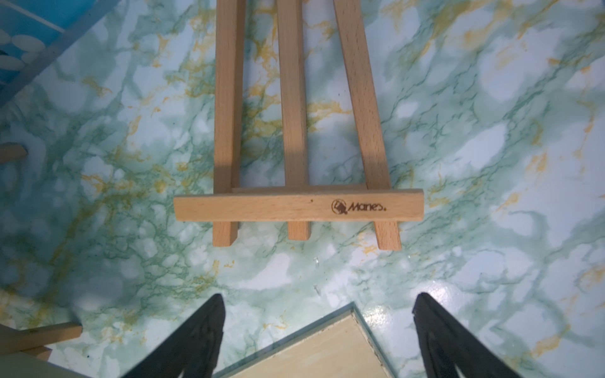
Query: Range to the easel @ column 297, row 209 (meters)? Round it. Number only.
Result: 0.15
Query: Range to point column 131, row 341 (meters)? Round it. Number only.
Result: 0.25
Query: Range to point column 374, row 364 (meters)? Round it. Number only.
Result: 0.20
Query: Range to point column 226, row 156 (meters)? Round it. Number only.
Result: 0.18
Query: Range to point column 139, row 351 (meters)? Round it. Number only.
Result: 0.25
Query: Range to point column 90, row 217 (meters)? Round it. Number only.
Result: 0.25
Query: What depth does the camera see point column 340, row 85 at (meters)? Round it. Number only.
Result: 0.19
